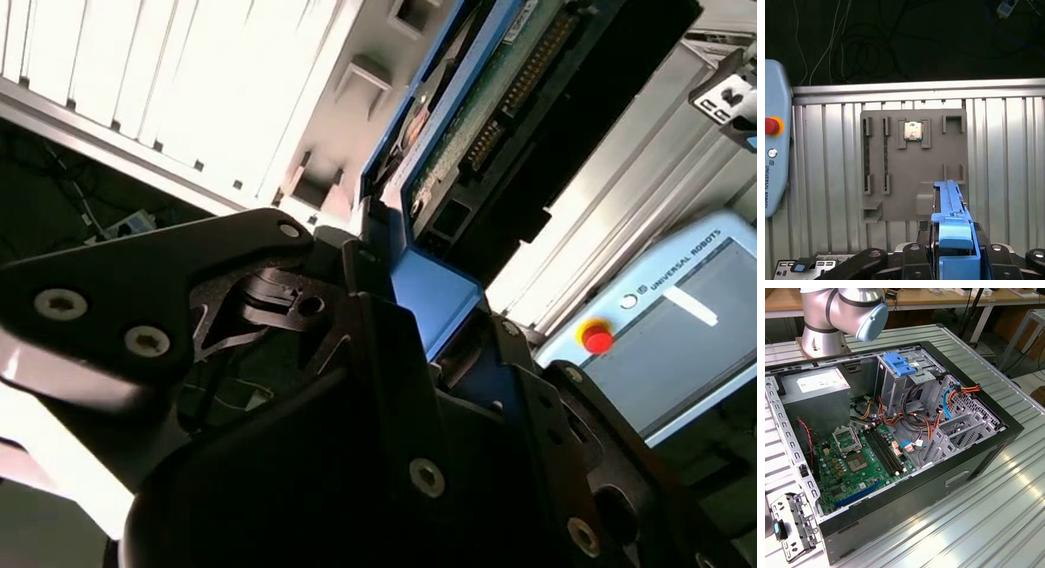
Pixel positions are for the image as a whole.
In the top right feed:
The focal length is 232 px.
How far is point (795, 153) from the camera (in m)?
0.46
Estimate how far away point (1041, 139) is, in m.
0.46
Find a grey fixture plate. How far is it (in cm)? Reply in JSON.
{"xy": [914, 170], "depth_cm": 45.0}
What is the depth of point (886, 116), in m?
0.43
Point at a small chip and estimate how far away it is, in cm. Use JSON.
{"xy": [913, 131], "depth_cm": 43.7}
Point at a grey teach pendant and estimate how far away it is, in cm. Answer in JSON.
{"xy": [765, 146], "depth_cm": 42.3}
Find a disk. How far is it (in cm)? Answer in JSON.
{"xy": [949, 209], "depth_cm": 16.3}
